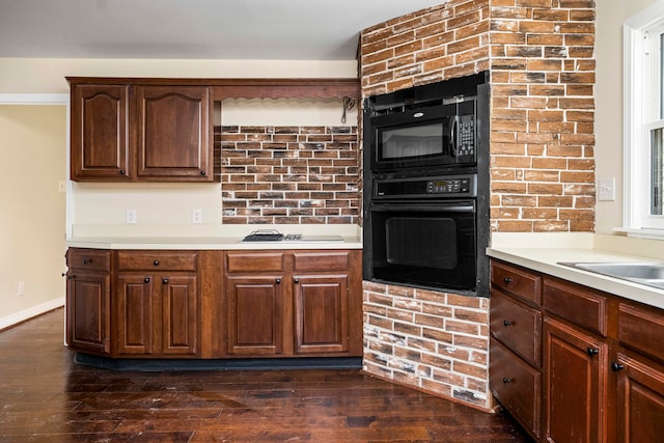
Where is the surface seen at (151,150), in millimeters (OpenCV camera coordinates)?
(-1325, -519, 3020)

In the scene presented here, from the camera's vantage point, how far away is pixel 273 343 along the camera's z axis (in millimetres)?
2760

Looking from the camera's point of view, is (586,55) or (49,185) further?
(49,185)

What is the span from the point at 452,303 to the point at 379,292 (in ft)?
1.64

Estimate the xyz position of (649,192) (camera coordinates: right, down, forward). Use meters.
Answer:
(1.51, -0.14, 1.94)

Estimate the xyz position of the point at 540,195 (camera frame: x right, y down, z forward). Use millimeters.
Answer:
(1143, -142, 2254)

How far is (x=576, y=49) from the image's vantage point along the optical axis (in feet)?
7.30

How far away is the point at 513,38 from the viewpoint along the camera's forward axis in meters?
2.24

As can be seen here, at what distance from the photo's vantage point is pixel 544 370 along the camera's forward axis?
5.50 ft

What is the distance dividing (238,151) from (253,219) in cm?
56

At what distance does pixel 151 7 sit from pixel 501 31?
2.08 meters

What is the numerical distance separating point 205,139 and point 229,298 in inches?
46.2

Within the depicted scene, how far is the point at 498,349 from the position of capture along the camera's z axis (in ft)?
6.93

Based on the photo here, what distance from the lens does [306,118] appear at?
3301mm

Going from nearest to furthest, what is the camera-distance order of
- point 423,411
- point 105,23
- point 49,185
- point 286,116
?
point 423,411 → point 105,23 → point 286,116 → point 49,185

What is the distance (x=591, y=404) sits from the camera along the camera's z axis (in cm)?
139

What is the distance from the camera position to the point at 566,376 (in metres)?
1.52

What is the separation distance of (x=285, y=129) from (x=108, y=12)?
1.39 meters

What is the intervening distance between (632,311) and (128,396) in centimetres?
252

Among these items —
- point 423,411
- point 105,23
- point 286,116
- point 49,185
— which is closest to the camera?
point 423,411

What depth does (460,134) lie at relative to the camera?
230 cm

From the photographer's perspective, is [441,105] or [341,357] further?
[341,357]

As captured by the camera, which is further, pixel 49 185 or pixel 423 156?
pixel 49 185
